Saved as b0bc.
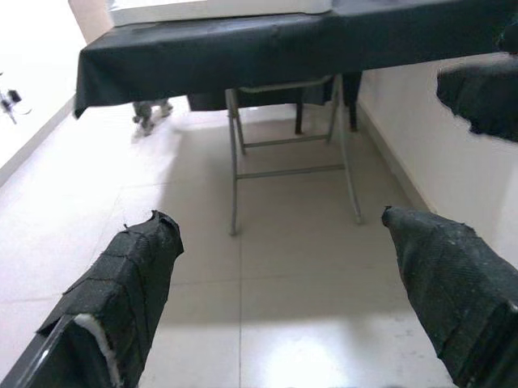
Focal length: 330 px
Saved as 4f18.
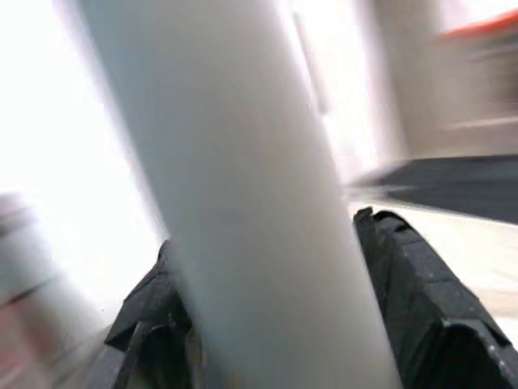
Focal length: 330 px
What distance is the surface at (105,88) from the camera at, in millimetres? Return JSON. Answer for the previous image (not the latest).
{"estimate_mm": 596}
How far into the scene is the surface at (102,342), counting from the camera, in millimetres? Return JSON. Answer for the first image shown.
{"estimate_mm": 62}
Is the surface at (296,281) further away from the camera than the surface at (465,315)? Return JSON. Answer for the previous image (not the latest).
{"estimate": true}
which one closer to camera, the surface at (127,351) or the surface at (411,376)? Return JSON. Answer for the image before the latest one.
{"estimate": "surface at (127,351)"}
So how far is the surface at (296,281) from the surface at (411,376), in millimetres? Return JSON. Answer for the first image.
{"estimate_mm": 356}
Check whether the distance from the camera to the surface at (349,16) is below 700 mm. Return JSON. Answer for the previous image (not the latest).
{"estimate": true}
